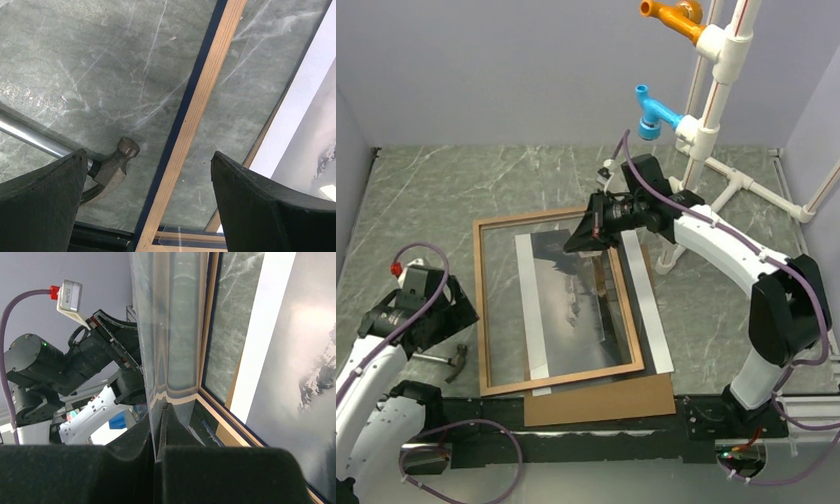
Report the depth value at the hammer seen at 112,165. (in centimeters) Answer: About 19.9cm.
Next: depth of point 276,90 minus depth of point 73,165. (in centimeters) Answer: About 11.3cm.
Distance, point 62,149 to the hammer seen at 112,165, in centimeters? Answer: About 4.5cm.
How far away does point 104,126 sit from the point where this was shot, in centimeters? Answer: About 20.0cm.
